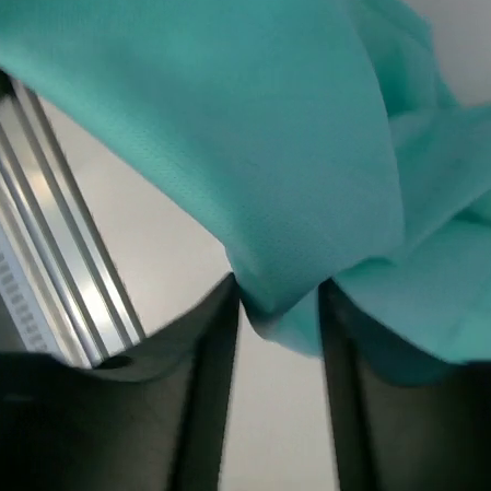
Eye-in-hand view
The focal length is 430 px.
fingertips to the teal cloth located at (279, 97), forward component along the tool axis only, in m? 0.039m
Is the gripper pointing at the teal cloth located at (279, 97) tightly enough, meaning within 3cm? no
